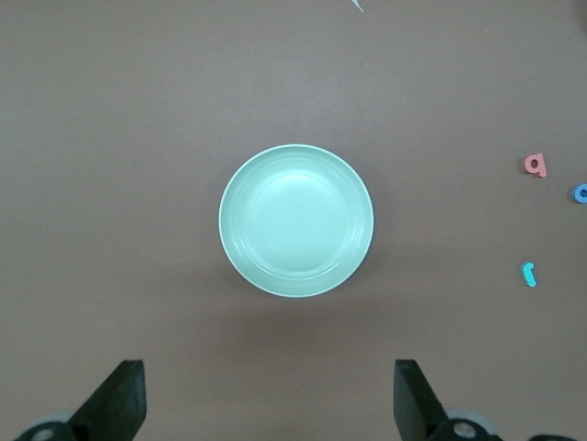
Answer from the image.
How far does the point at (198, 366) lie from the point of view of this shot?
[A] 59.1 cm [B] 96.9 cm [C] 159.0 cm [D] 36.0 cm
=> [A] 59.1 cm
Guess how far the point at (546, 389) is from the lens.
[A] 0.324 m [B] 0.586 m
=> [B] 0.586 m
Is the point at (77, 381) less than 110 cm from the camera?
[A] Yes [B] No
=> [A] Yes
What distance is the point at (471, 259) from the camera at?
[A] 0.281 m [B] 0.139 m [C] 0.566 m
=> [C] 0.566 m
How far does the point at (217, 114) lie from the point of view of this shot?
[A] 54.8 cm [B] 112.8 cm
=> [A] 54.8 cm
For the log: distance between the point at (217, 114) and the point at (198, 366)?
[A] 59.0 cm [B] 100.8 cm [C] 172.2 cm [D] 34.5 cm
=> [D] 34.5 cm
